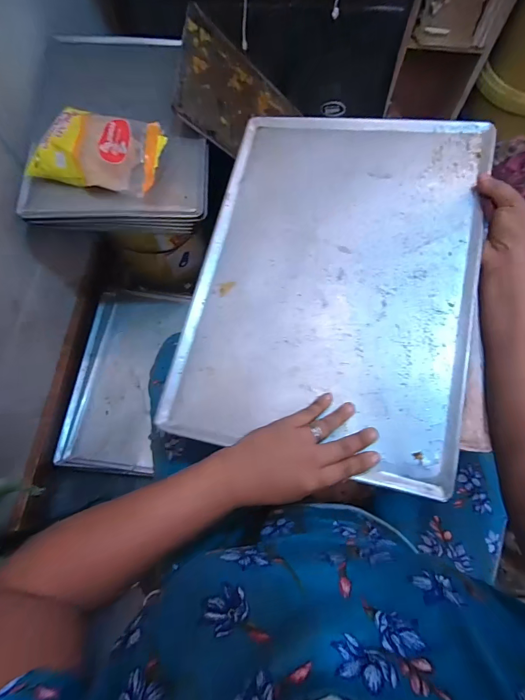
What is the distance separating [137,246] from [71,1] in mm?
533

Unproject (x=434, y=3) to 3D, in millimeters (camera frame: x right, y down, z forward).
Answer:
(408, -812, 788)

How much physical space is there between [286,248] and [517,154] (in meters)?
0.287

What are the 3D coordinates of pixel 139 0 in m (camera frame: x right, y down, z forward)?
(-0.291, -0.850, 0.868)

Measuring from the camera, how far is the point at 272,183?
0.474 m

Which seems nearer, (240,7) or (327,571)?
(327,571)

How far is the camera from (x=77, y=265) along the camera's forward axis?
888mm

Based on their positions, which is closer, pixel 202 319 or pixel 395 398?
pixel 395 398

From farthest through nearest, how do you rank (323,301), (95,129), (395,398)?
(95,129)
(323,301)
(395,398)

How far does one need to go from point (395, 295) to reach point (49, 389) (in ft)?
2.537

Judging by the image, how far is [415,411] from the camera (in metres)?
0.365

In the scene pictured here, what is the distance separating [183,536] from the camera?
328 mm

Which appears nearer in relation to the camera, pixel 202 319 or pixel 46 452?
pixel 202 319

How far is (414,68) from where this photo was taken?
1030 millimetres

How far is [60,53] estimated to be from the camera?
752 millimetres

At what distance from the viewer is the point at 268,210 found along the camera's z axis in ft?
1.530

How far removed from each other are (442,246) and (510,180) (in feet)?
0.339

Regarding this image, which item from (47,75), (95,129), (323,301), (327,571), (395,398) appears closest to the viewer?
(327,571)

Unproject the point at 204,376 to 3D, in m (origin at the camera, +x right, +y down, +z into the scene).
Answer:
(-0.067, 0.032, 0.432)

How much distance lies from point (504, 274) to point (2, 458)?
0.874 meters

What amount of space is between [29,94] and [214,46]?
0.391m

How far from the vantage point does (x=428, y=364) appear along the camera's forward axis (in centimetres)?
37.7

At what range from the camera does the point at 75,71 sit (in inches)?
30.67
